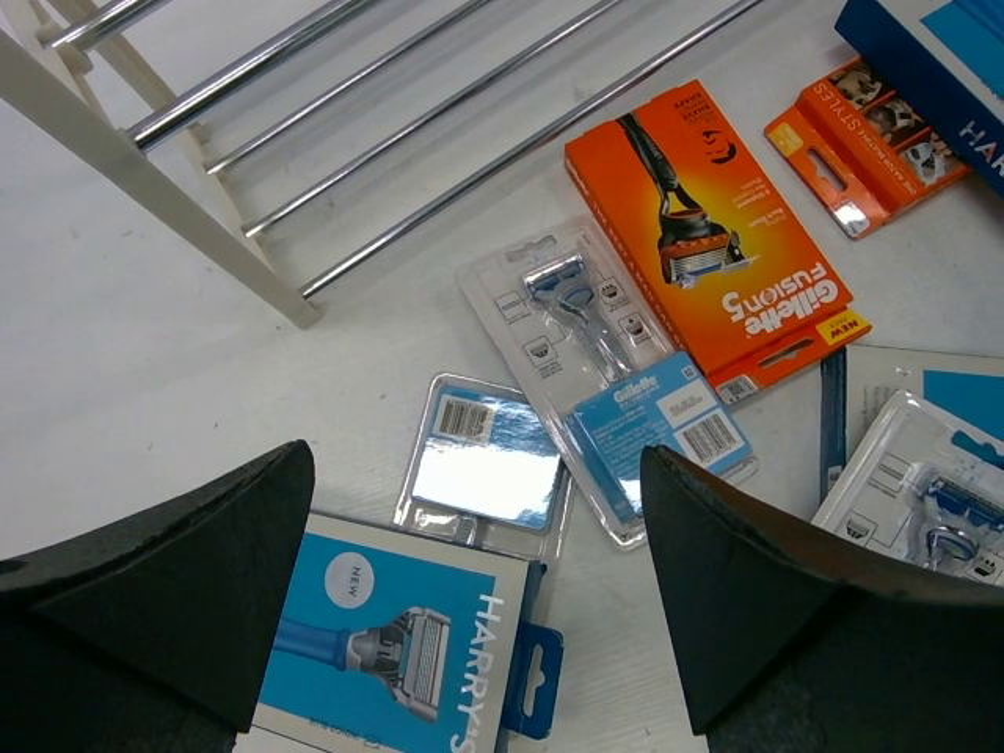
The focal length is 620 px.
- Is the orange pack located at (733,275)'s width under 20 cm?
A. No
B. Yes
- B
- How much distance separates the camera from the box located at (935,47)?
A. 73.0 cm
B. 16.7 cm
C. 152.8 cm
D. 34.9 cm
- D
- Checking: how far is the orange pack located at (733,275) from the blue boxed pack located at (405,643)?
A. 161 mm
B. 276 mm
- B
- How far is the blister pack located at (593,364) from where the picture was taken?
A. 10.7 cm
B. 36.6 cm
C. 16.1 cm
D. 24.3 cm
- B
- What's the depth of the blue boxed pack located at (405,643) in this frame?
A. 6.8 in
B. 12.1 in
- B
